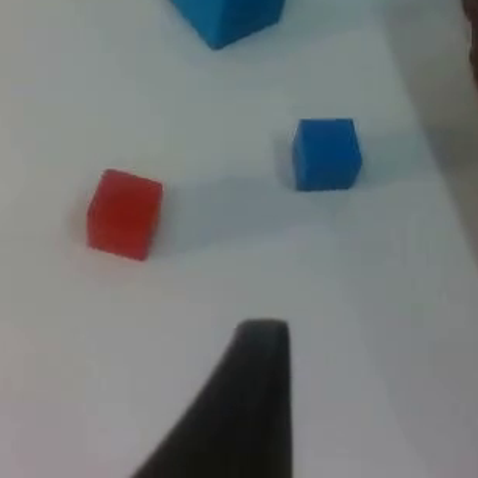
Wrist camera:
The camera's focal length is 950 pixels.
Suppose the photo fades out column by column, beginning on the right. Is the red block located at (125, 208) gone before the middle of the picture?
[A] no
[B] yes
A
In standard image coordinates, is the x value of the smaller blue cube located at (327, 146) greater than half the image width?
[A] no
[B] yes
B
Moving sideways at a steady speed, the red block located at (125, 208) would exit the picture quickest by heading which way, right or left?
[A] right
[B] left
B
